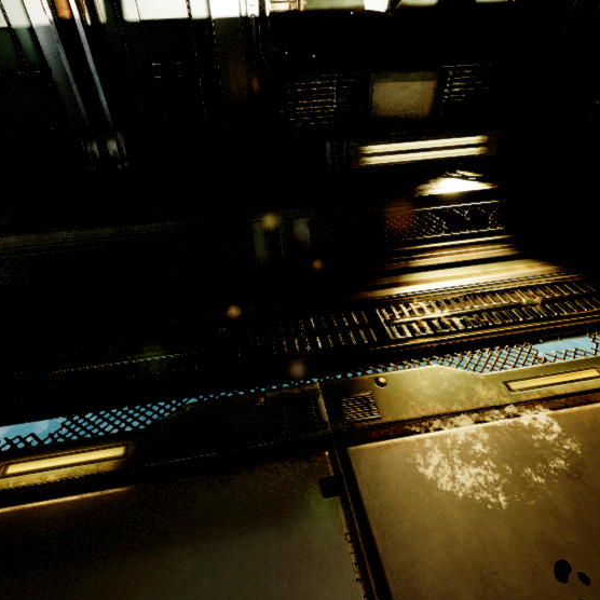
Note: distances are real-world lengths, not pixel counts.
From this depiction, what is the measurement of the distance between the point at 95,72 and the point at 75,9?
0.53 m

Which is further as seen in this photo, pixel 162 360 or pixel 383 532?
pixel 162 360

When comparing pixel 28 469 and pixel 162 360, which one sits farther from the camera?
pixel 162 360

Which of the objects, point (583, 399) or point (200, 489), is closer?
point (200, 489)

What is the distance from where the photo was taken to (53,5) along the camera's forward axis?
3109mm

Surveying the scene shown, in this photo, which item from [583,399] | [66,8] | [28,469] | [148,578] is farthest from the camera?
[66,8]

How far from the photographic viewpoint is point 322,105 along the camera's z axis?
430cm

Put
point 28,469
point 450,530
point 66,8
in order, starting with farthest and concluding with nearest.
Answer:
point 66,8 → point 28,469 → point 450,530

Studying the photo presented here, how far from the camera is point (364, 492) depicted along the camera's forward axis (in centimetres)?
175

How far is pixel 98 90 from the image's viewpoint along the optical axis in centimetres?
352

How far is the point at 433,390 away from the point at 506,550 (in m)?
0.78

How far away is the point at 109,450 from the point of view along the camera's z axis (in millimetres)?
1845

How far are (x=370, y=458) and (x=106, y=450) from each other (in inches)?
55.7

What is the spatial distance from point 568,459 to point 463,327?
3.10ft

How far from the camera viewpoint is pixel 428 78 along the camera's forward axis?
343 cm

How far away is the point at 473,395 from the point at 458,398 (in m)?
0.10

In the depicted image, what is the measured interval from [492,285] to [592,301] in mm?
723

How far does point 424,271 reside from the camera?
314cm

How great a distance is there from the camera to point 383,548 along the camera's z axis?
5.20ft

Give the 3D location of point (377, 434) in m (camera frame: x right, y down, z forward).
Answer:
(0.42, 0.74, 1.98)

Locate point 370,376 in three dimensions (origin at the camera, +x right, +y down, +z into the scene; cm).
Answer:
(44, 47, 222)

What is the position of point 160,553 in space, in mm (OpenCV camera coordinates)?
(-624, 1118, 1551)

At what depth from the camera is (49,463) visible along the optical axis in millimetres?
1788
